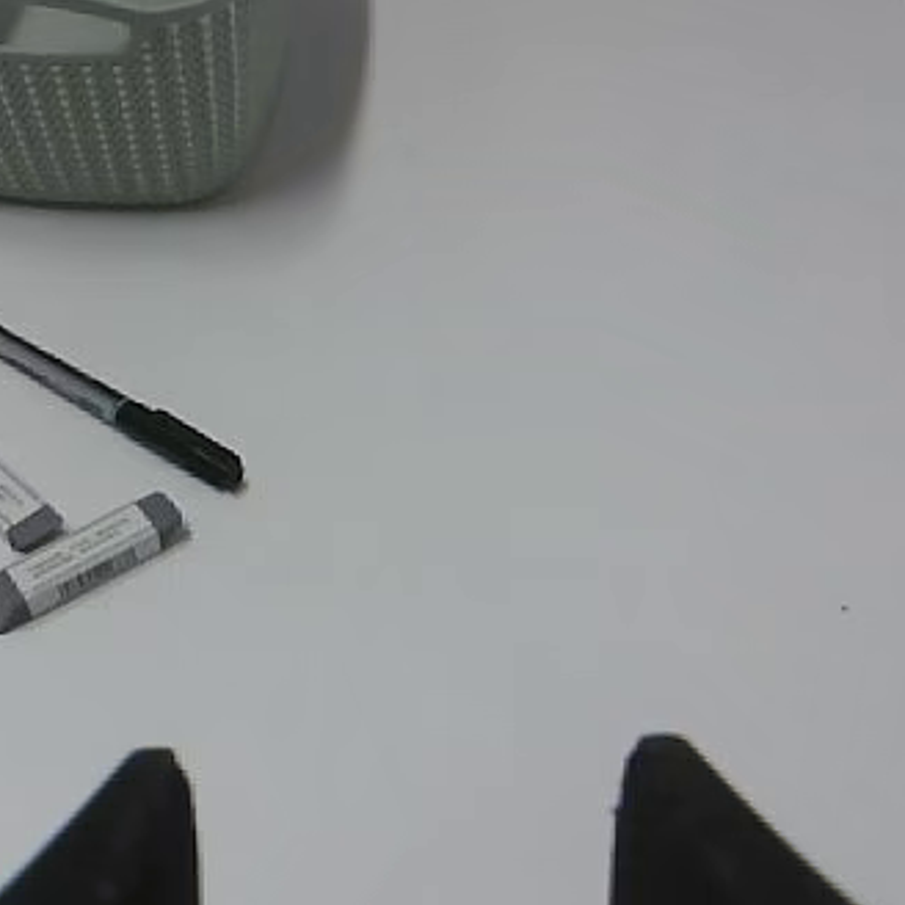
What up/down adjustment of the end effector, in its own frame, centers it on the basket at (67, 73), in inches? Leave out the unit. Positive means down.
-1.3
For alignment with the basket, is a rightward move of the end effector required? Reply YES or NO.
NO
Check whether the pen sits less than 29 inches away from the jaw tips. Reply YES or NO.
YES
How far must the end effector move forward until its tips are level with the basket, in inches? Leave out the unit.
15.6
